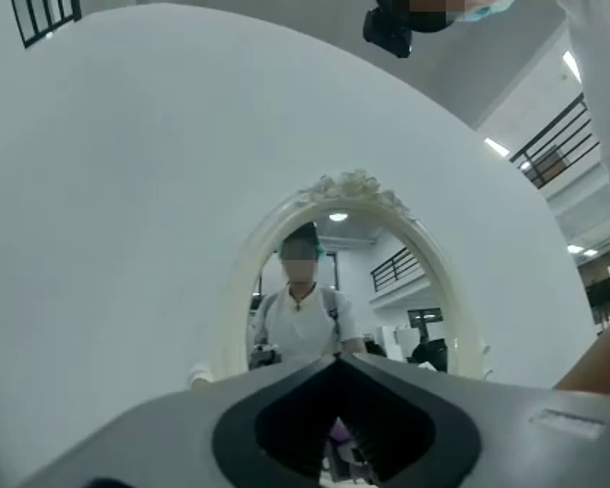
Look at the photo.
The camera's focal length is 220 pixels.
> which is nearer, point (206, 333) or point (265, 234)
The closer one is point (206, 333).
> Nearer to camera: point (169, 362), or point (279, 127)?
That's point (169, 362).
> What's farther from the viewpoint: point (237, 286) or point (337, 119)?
It would be point (337, 119).
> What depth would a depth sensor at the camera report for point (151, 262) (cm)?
35.1 cm from the camera.
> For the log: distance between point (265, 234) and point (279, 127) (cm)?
My estimate is 34.5 cm.
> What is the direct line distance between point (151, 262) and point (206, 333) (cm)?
It comes to 16.0 cm.
